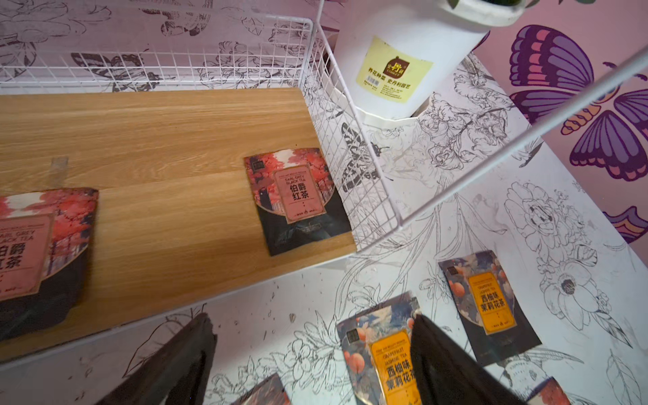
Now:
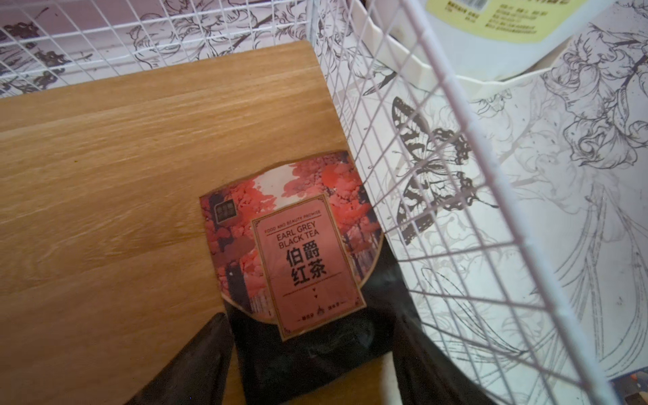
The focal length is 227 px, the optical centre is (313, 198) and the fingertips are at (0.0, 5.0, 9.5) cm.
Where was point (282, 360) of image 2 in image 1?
[287, 232]
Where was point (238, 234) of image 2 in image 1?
[266, 176]
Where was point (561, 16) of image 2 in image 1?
[408, 93]
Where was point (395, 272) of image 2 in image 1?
[340, 202]
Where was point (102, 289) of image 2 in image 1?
[192, 187]
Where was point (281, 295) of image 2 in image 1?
[288, 204]
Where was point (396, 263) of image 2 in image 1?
[340, 199]
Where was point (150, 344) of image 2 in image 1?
[217, 213]
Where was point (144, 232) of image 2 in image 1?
[213, 164]
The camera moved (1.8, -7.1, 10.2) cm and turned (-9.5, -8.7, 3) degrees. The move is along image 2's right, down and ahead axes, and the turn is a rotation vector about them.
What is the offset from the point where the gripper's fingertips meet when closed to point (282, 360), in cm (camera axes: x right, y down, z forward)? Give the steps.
Match in image 1: (287, 232)
Lens distortion: small
With the camera's turn undone = (287, 232) rotated by (9.5, 8.7, -3) degrees = (323, 194)
Disparity in y = 194 - 360 = -166 px
Pixels from centre = 194 - 198 = -4 px
Depth = (focal length * move down - pixels from centre * move ahead) / disparity = (227 * (-7.1) - (-4) * 10.2) / (-166) = (-1611.7 - (-40.8)) / (-166) = -1570.9 / (-166) = 9.5 cm
Right of the camera ~ -1.3 cm
Down from the camera ~ 6.3 cm
From the fingertips = (right, down, depth) - fingertips = (-1.3, 6.3, 9.5) - (0.0, 5.0, 9.5) = (-1.3, 1.3, 0.0) cm
Is that point where the fingertips would close? maybe
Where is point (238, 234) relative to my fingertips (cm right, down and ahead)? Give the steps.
Match in image 1: (266, 176)
Lens distortion: small
With the camera's turn undone = (266, 176) rotated by (9.5, 8.7, -3) degrees = (298, 139)
Disparity in y = 139 - 234 = -95 px
Pixels from centre = 139 - 198 = -59 px
Depth = (focal length * move down - pixels from centre * move ahead) / disparity = (227 * (-7.1) - (-59) * 10.2) / (-95) = (-1611.7 - (-601.8)) / (-95) = -1009.9 / (-95) = 10.6 cm
Right of the camera = (x - centre x) * depth / focal length = (238 - 313) * 10.6 / 227 = -3.5 cm
Down from the camera = (y - centre y) * depth / focal length = (234 - 198) * 10.6 / 227 = 1.7 cm
From the fingertips = (right, down, depth) - fingertips = (-3.5, 1.7, 10.6) - (0.0, 5.0, 9.5) = (-3.5, -3.3, 1.1) cm
Is that point where the fingertips would close? no
